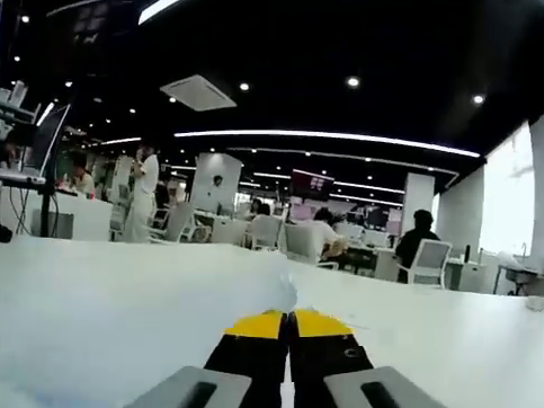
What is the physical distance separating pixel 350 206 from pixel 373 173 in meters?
1.020

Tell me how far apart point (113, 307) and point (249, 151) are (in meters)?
5.650

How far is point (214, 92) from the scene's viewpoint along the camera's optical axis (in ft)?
10.222

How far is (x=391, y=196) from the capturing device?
5.378 meters

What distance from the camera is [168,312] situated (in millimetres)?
323

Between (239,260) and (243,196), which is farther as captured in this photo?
(243,196)

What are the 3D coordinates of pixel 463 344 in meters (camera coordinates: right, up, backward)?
(0.352, -0.265, -0.273)

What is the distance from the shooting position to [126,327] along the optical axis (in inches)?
9.39

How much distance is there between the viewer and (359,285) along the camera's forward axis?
72.8 centimetres

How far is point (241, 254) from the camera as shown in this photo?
981mm

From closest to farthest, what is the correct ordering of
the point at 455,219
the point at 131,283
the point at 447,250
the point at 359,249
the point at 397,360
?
the point at 397,360
the point at 131,283
the point at 447,250
the point at 359,249
the point at 455,219

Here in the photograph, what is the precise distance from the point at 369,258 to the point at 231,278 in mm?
2788

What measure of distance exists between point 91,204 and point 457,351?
238.5 centimetres

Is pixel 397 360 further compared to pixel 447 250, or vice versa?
pixel 447 250

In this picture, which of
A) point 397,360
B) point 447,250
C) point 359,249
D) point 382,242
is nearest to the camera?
point 397,360

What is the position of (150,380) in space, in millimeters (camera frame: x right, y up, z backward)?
(-122, -170, -160)

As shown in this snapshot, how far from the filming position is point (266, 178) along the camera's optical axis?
547.5 cm

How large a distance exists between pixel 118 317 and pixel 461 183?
621.2 cm

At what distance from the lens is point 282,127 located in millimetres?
4439

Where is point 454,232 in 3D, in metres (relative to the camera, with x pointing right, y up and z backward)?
(4.224, -0.671, -4.294)

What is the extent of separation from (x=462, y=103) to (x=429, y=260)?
90.66 inches

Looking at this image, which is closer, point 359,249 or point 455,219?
point 359,249

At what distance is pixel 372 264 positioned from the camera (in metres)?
2.916
